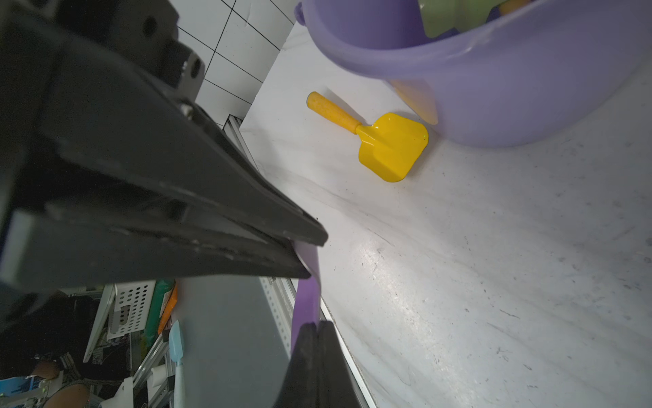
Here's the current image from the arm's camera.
Depth to pixel (297,90), please. Use mm.
434 mm
Please determine how far apart pixel (364,210) and the yellow scoop near (388,148) are. Use mm.
78 mm
